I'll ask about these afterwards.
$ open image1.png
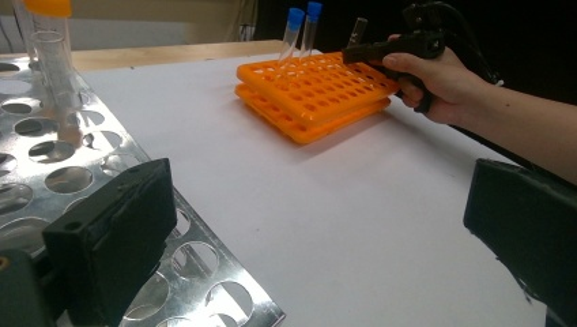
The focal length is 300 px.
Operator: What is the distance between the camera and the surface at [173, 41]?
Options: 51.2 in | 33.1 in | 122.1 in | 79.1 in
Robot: 79.1 in
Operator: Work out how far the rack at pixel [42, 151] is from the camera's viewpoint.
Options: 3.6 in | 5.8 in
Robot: 5.8 in
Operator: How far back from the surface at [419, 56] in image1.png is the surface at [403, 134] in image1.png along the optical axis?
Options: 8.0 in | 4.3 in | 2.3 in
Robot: 2.3 in
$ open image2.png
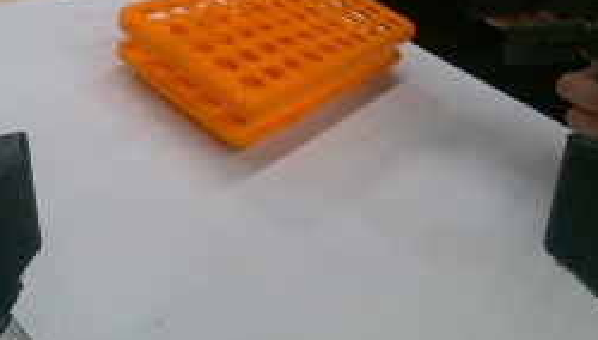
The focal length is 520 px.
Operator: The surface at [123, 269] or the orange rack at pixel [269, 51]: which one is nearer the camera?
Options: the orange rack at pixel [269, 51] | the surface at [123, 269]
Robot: the surface at [123, 269]
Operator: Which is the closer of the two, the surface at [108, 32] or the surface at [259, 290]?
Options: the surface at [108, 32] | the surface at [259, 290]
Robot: the surface at [259, 290]
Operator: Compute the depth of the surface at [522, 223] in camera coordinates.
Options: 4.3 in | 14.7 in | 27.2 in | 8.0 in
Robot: 14.7 in
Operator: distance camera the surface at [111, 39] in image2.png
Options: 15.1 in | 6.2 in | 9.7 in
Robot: 15.1 in
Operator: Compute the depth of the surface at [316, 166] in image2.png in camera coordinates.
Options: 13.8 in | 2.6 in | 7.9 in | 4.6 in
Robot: 13.8 in
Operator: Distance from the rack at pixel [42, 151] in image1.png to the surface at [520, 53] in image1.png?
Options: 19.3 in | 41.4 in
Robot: 41.4 in
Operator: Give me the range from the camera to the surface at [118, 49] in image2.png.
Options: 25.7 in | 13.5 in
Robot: 13.5 in
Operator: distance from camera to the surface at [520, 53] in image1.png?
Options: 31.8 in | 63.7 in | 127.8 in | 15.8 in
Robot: 31.8 in
